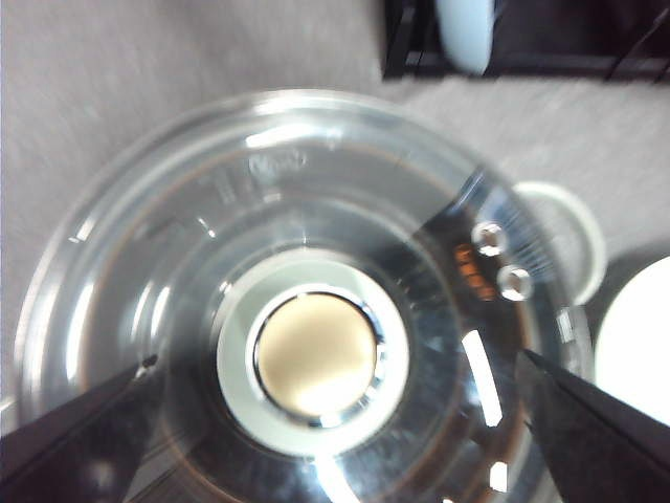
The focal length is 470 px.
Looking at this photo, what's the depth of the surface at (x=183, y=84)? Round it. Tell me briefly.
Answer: The surface at (x=183, y=84) has a depth from the camera of 37 centimeters.
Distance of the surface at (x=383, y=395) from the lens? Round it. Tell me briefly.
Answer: The surface at (x=383, y=395) sits 18 centimeters from the camera.
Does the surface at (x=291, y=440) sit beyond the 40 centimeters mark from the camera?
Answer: No.
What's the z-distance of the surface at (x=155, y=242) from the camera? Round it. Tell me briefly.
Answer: Along the camera's viewing axis, the surface at (x=155, y=242) is 24 centimeters out.
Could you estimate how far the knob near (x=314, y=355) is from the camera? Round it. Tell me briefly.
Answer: The distance from the camera to the knob near (x=314, y=355) is 15 centimeters.
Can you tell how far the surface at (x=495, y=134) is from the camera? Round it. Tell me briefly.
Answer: The surface at (x=495, y=134) appears at a camera distance of 39 centimeters.
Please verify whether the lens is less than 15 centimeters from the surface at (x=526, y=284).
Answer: No.
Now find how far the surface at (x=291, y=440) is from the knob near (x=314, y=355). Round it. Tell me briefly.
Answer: The straight-line distance between the knob near (x=314, y=355) and the surface at (x=291, y=440) is 4 centimeters.
